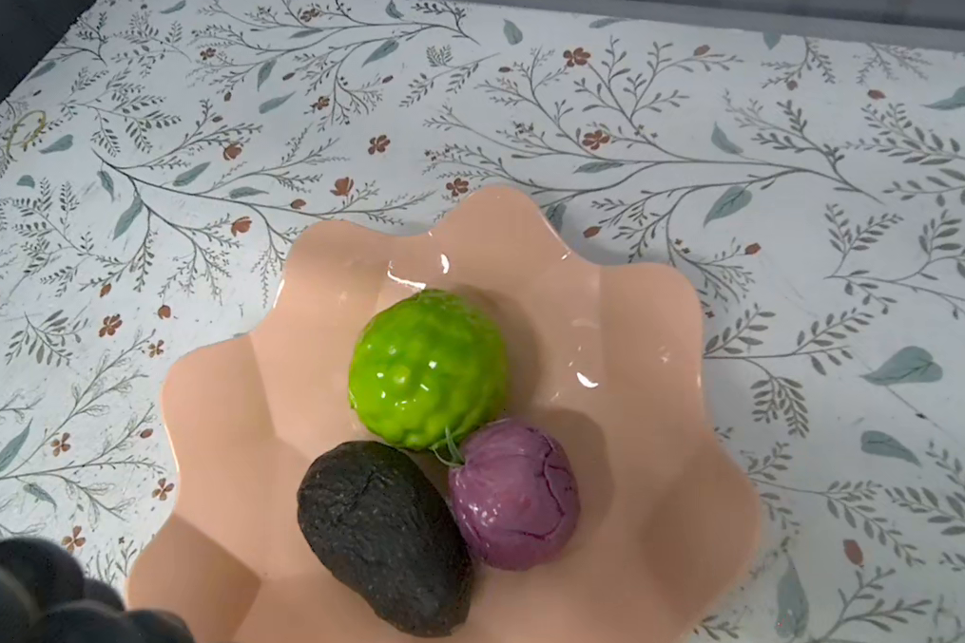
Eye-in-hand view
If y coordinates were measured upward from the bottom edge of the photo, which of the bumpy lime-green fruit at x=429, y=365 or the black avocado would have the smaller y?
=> The black avocado
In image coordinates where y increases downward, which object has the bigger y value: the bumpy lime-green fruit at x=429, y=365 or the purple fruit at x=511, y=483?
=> The purple fruit
